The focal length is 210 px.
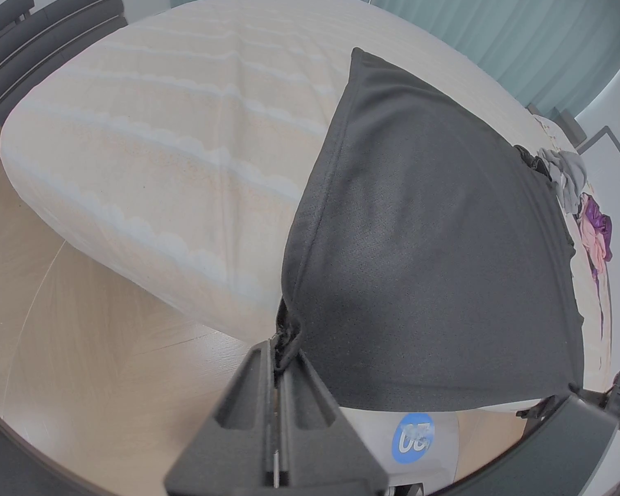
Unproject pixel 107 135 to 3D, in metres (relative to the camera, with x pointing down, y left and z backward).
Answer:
(-0.100, 0.176, -0.120)

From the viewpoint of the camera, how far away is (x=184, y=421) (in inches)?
14.52

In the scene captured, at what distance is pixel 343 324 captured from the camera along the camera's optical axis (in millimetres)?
141

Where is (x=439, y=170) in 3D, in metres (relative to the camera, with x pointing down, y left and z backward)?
(-0.080, -0.140, -0.204)

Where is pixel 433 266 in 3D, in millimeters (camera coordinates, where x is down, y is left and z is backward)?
(15, -101, -164)

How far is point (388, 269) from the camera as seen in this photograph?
15.3 centimetres

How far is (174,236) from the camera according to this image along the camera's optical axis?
0.120 meters

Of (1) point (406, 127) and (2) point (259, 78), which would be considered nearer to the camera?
(2) point (259, 78)

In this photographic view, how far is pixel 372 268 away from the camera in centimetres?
15.0

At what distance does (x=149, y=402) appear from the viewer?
354 mm

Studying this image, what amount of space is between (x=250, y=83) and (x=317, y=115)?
0.267 ft

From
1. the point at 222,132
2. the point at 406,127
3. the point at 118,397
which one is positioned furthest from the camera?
the point at 118,397

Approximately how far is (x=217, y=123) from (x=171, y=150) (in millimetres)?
47

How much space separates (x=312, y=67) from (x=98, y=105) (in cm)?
25.7

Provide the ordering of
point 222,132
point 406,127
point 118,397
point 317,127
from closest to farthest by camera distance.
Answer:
point 222,132 → point 317,127 → point 406,127 → point 118,397

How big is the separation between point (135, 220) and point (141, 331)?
47.3 cm

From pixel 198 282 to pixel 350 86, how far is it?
0.875ft

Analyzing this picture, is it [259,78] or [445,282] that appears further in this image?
[259,78]

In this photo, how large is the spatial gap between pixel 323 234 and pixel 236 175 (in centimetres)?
7.5

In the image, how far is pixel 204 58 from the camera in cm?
18.1

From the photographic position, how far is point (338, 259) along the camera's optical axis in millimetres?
145

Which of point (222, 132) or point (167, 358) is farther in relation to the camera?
point (167, 358)

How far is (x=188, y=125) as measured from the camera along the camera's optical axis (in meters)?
0.144
